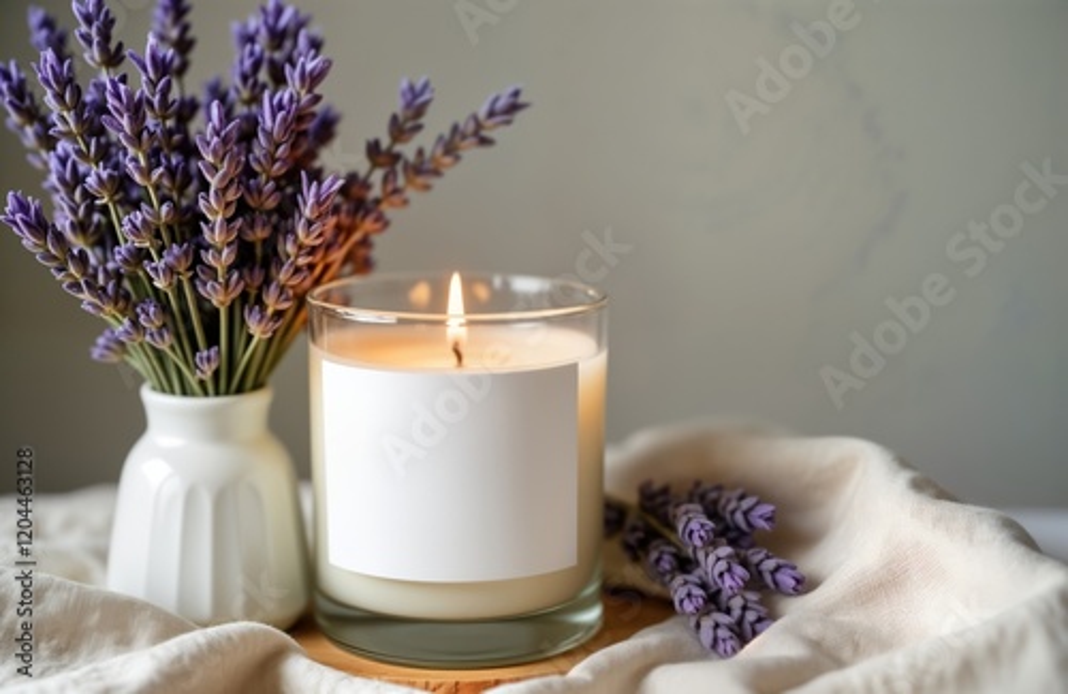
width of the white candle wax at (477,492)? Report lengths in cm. 8.1cm
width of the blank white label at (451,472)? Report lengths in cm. 6.7cm
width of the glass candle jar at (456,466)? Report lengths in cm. 7.7cm
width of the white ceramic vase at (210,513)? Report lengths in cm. 6.3cm
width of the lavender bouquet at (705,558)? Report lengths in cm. 4.9cm
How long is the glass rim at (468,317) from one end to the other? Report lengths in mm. 84mm
